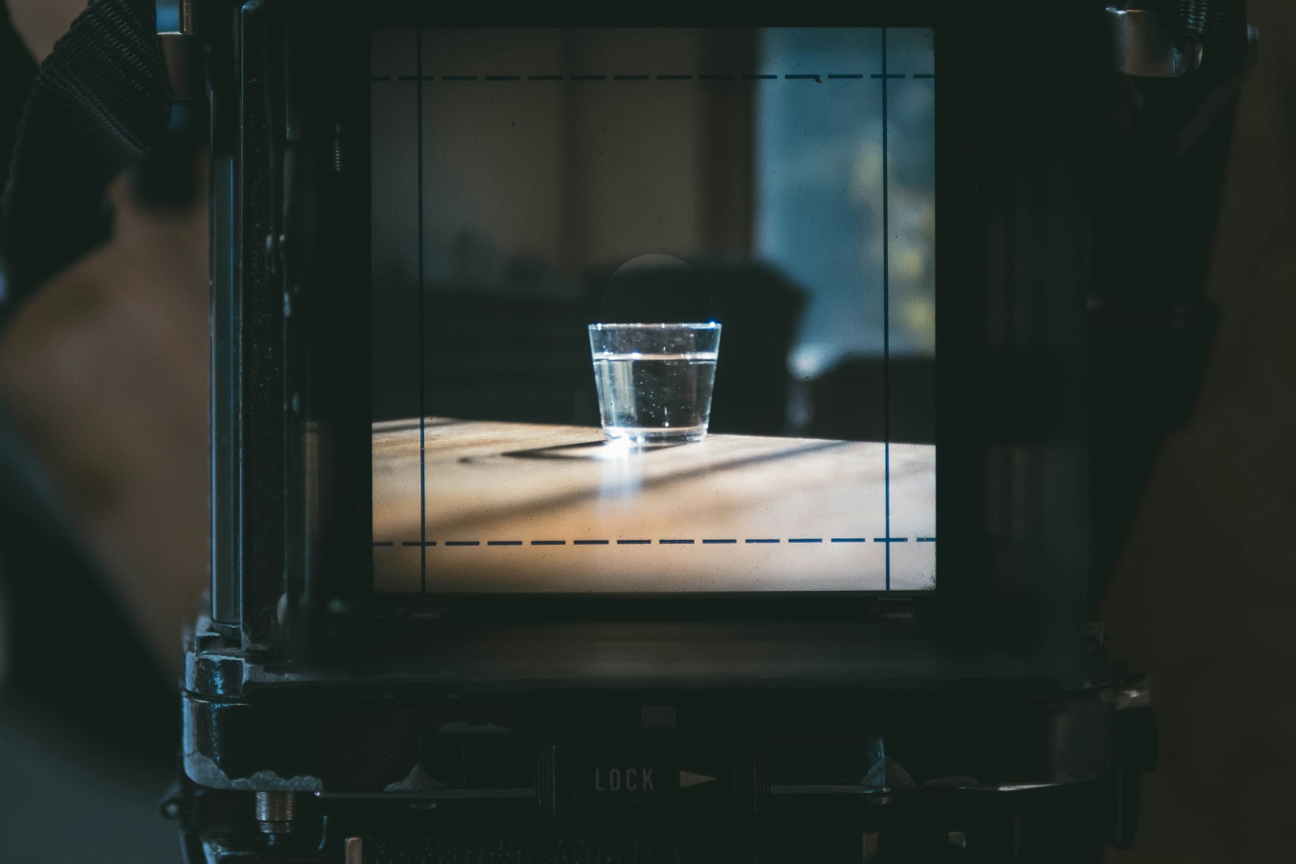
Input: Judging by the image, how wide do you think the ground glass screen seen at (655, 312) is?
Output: Something like 7.0 cm.
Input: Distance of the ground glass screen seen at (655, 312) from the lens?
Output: 24.8 cm.
